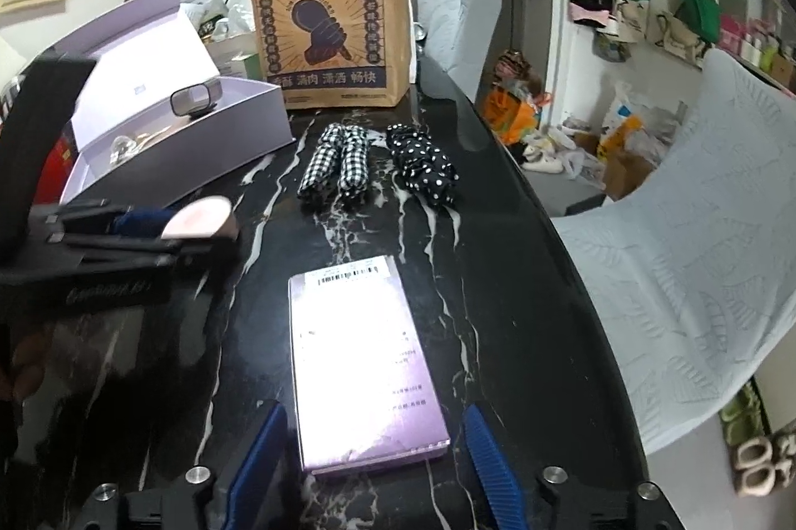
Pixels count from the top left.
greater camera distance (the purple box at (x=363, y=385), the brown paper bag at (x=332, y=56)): brown paper bag
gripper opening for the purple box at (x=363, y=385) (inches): 1.9
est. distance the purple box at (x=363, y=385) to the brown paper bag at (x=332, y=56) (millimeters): 339
